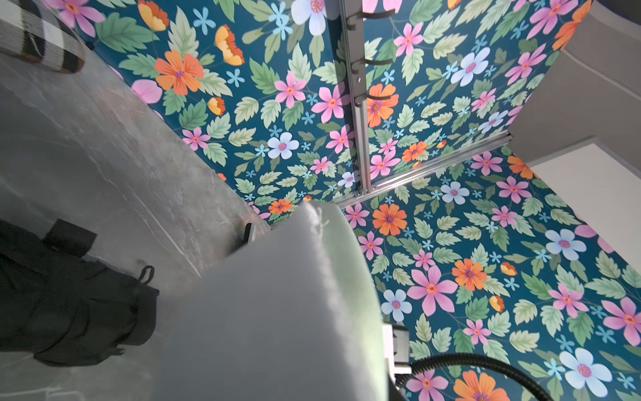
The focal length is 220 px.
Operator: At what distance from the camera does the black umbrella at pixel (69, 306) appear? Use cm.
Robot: 16.7 cm
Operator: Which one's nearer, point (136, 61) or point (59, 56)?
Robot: Point (59, 56)
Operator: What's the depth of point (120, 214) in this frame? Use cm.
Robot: 28.2 cm
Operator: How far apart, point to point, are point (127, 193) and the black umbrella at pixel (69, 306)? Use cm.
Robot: 17.2 cm
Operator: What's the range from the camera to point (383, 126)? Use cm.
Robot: 63.8 cm
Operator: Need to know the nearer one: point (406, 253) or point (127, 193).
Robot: Point (127, 193)
